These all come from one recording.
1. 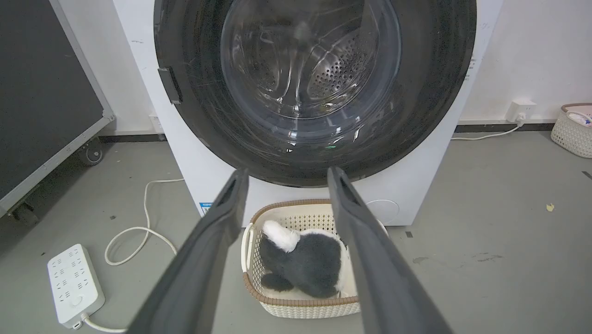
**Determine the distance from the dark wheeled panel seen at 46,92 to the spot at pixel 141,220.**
59.5 centimetres

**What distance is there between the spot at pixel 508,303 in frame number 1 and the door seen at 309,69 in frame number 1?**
69.8 centimetres

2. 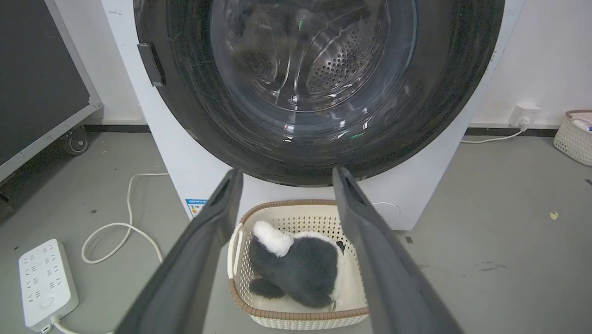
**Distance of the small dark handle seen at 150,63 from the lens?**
31.4 centimetres

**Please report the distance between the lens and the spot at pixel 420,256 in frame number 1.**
60.3 centimetres

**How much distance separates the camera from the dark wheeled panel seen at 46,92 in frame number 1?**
77.4 centimetres

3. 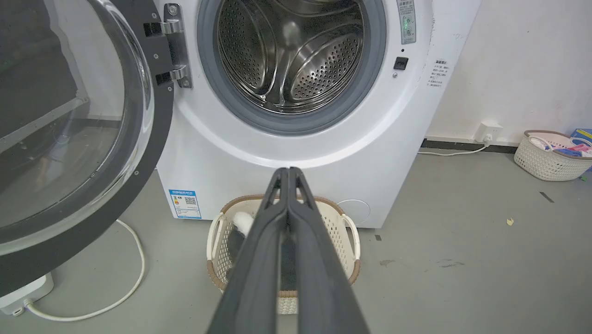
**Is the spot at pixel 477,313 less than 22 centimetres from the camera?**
nope

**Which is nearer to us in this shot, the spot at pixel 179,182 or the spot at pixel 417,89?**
the spot at pixel 417,89

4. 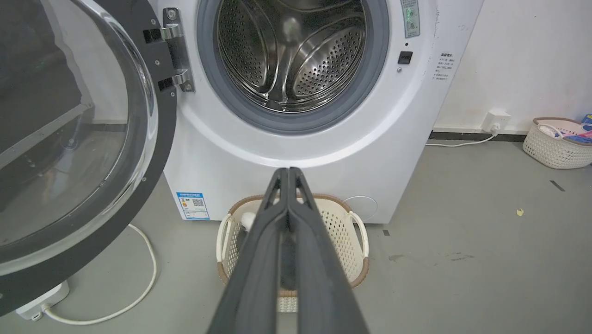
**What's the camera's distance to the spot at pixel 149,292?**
51.9 centimetres

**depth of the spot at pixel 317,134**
49.8 centimetres

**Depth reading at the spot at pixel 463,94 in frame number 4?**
97.5 centimetres

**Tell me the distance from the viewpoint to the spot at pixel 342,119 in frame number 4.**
48.2 centimetres

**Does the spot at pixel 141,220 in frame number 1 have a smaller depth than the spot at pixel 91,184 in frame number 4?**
nope

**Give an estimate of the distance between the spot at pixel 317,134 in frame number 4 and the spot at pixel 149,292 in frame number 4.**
53.7 centimetres

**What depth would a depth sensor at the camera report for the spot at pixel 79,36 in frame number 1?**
85.4 centimetres

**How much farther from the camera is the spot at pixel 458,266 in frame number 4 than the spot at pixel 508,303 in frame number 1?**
9.4 centimetres

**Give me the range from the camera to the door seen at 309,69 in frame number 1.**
43.3 centimetres

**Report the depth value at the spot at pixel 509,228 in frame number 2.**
64.0 centimetres

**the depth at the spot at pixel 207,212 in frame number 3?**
62.0 centimetres

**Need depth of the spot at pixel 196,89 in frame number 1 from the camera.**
39.3 centimetres

